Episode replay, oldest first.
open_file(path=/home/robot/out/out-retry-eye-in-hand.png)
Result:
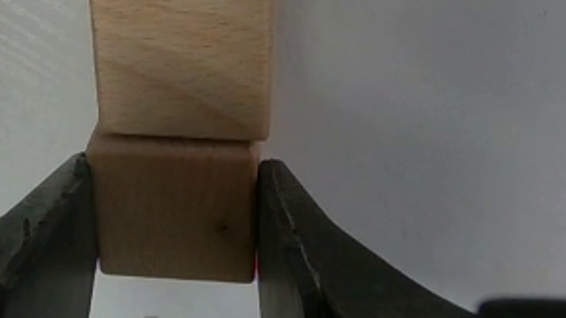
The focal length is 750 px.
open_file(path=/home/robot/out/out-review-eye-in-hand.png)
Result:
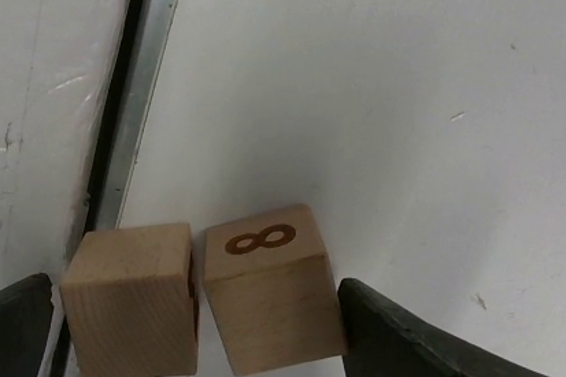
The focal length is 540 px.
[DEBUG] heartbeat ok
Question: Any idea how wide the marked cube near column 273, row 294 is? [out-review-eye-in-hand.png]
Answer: 29 millimeters

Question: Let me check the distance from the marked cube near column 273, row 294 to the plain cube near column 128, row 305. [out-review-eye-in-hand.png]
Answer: 34 millimeters

